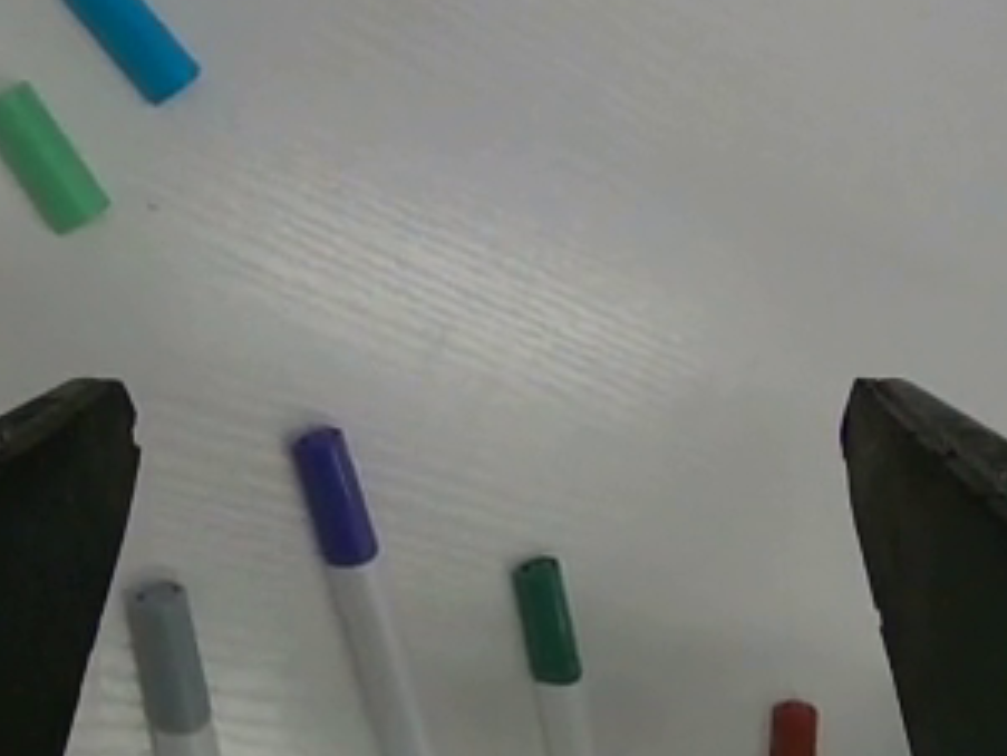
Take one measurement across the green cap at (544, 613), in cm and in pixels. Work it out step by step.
Real span ≈ 3.2 cm
Edges: (533, 561), (559, 682)
Span in the image = √((559 - 533)² + (682 - 561)²) = 124 px
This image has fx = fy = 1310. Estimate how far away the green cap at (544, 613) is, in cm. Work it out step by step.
Distance from the camera = focal length × real span / span in the image = 1310 × 3.2 / 124 = 33.8 cm
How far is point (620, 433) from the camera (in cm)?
33.9
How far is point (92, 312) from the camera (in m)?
0.27
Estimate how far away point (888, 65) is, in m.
0.38
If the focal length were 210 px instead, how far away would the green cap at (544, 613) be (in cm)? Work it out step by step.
Distance from the camera = focal length × real span / span in the image = 210 × 3.2 / 124 = 5.4 cm
